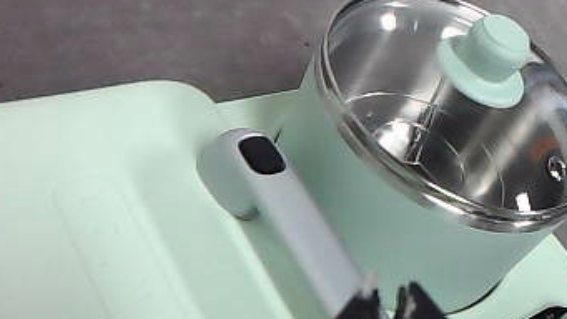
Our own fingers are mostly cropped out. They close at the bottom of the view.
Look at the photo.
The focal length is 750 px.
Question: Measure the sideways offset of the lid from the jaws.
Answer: Something like 2.5 cm to the right.

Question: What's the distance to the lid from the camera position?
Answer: Roughly 38.2 cm from the viewpoint.

